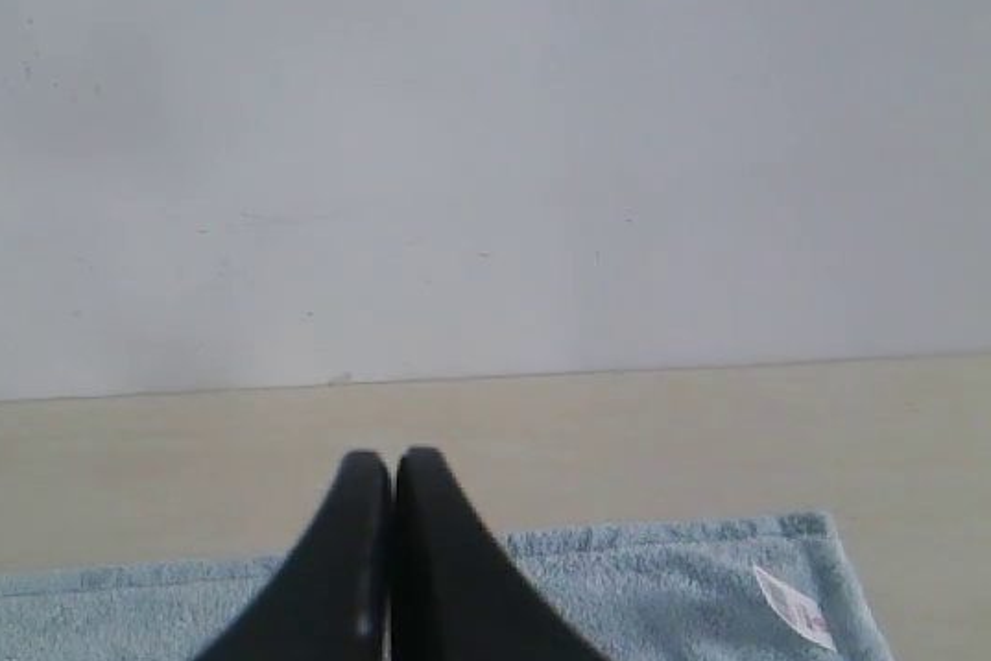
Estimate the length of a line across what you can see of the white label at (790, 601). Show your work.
Real size ≈ 5.7 cm
Edges: (754, 565), (835, 646)
Apparent size = sqrt((835 - 754)^2 + (646 - 565)^2) = 115 px
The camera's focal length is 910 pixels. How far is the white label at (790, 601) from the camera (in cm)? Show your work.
Distance from the camera = focal length * real size / apparent size = 910 * 5.7 / 115 = 45.1 cm
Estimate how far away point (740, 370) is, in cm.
66.2
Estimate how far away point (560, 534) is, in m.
0.544
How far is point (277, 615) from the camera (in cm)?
7.8
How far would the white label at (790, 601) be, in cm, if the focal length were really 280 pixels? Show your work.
Distance from the camera = focal length * real size / apparent size = 280 * 5.7 / 115 = 13.9 cm
